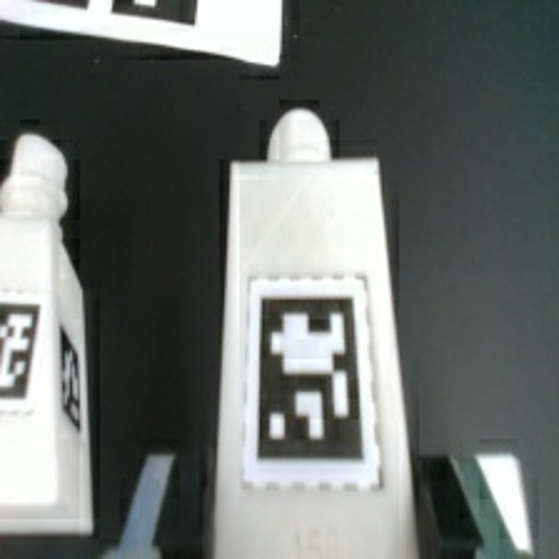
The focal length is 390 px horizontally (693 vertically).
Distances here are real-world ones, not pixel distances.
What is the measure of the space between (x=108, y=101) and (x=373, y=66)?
137 mm

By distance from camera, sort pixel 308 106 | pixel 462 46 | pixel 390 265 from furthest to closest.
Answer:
pixel 462 46 → pixel 308 106 → pixel 390 265

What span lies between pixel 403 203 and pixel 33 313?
155 millimetres

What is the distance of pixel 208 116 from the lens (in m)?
0.196

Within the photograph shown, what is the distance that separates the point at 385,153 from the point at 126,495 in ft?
0.478

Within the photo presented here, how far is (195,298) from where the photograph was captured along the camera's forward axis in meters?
0.168

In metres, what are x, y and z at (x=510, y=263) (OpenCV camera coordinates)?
(0.107, -0.003, 0.186)

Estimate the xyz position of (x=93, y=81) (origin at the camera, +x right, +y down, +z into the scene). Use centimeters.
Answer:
(-9.4, -5.4, 19.6)

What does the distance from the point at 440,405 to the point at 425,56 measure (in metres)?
0.115

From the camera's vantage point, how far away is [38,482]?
4.55 inches

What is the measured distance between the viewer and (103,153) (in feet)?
0.606

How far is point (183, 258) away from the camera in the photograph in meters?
0.173

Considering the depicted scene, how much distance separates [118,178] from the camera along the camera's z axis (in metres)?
0.182

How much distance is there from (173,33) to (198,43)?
0.044 ft

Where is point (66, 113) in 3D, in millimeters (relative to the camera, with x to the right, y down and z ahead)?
(-104, -43, 189)

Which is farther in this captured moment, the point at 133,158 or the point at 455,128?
the point at 455,128

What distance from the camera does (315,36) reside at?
0.219 metres

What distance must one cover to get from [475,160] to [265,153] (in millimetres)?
107

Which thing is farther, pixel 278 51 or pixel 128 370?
pixel 278 51

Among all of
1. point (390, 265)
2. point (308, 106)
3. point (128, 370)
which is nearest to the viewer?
point (128, 370)

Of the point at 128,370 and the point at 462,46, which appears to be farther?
the point at 462,46

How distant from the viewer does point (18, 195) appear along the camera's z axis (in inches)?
5.60

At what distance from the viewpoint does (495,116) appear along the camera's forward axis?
21.2 cm
